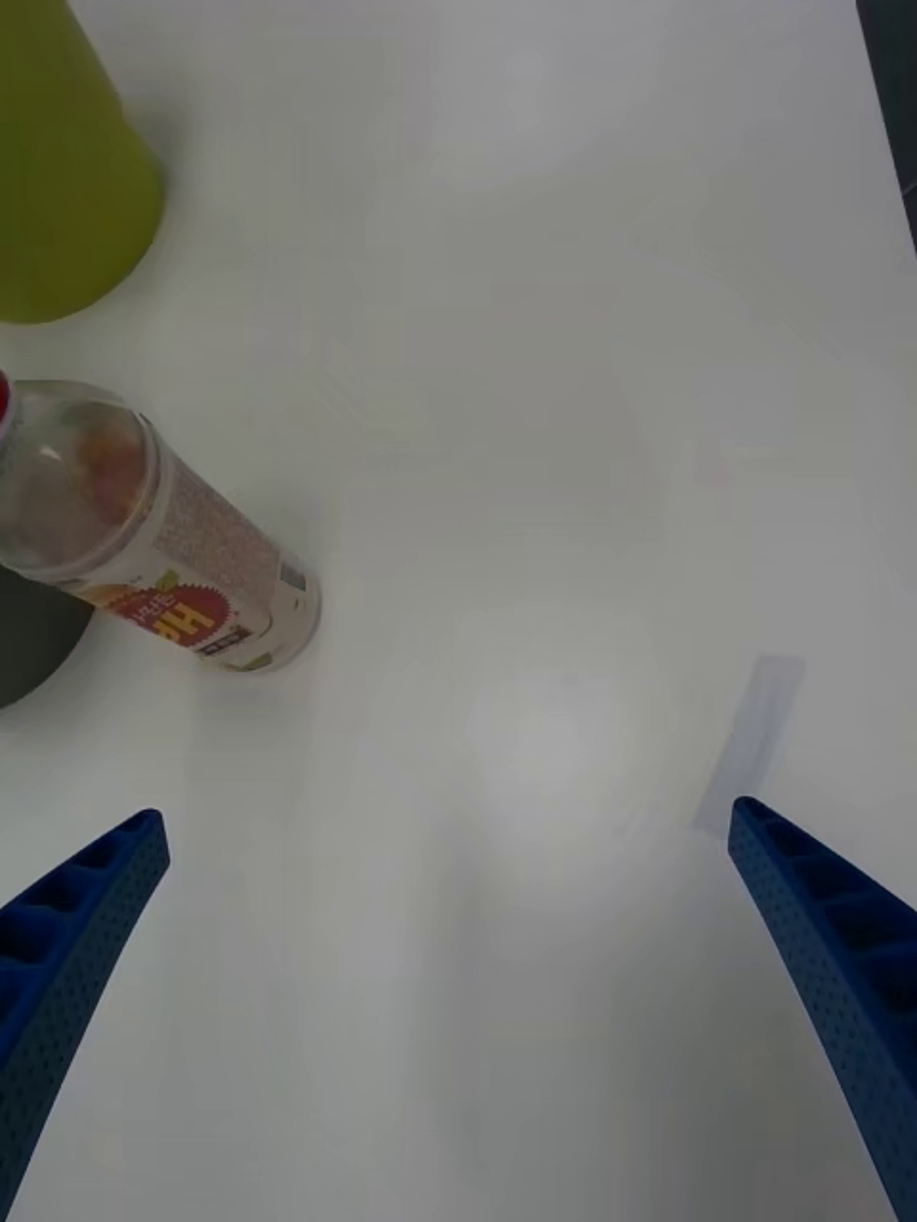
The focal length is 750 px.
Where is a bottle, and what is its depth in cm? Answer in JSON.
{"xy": [86, 493], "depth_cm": 22.9}
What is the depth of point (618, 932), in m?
0.308
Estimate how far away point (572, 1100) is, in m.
0.296
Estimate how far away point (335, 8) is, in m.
0.502
